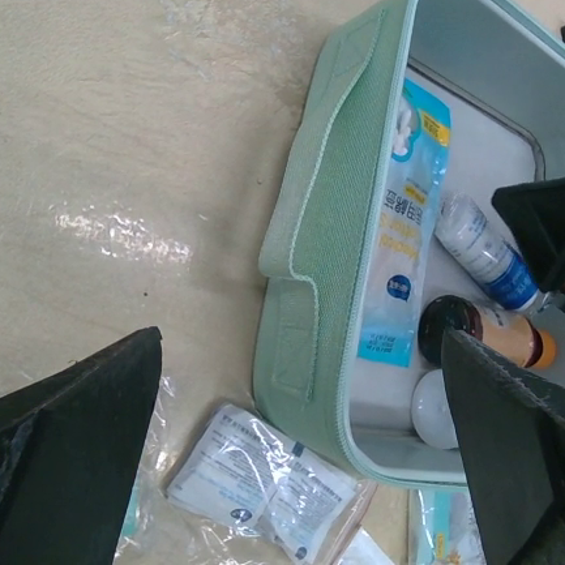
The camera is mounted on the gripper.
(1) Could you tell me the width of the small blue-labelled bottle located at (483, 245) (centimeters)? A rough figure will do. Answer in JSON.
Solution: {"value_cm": 3}
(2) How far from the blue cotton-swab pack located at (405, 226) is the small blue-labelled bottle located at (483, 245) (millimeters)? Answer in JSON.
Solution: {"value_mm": 58}
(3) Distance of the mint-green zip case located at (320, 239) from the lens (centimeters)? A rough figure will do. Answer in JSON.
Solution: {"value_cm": 23}
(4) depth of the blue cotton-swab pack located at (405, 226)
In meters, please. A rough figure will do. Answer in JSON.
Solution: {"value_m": 0.31}
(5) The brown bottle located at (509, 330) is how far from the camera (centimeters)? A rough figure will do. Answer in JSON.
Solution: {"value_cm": 31}
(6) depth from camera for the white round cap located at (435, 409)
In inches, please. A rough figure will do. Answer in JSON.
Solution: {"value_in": 12}
